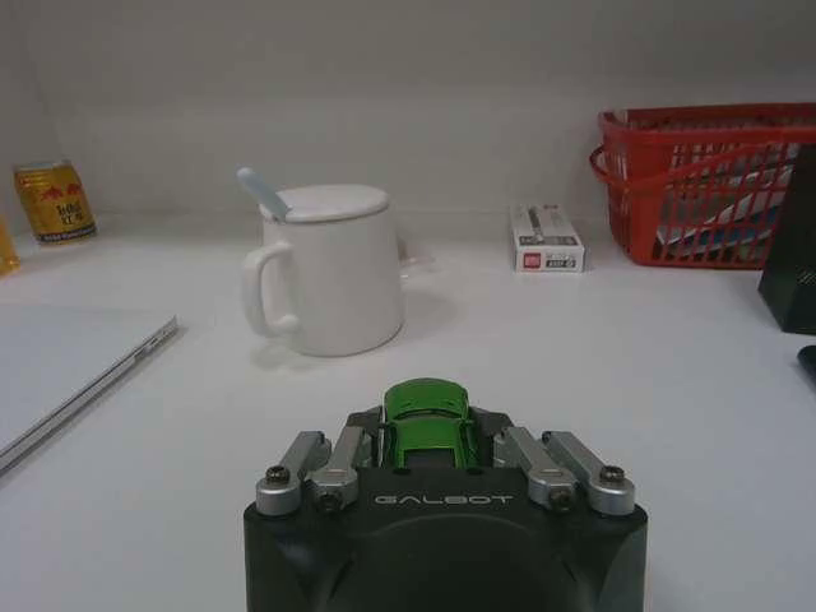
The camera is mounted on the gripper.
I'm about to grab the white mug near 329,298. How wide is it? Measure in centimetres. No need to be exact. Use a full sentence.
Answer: To grasp the white mug near 329,298, the gripper must open about 10 cm.
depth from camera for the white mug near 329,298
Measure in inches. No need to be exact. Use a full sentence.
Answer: In this image, the depth of the white mug near 329,298 is roughly 12 in.
